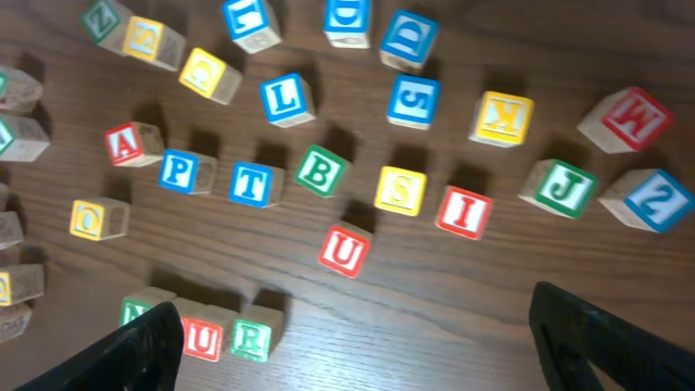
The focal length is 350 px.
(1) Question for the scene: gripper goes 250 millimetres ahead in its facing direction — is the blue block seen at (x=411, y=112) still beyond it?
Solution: no
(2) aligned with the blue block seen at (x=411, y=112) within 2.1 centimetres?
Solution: no
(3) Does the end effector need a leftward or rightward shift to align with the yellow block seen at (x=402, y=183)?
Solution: right
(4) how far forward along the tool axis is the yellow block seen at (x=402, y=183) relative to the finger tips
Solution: 6 inches
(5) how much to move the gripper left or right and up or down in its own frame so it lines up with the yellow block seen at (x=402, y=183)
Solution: right: 2 inches and down: 1 inch
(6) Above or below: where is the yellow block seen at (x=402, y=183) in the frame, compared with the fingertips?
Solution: above
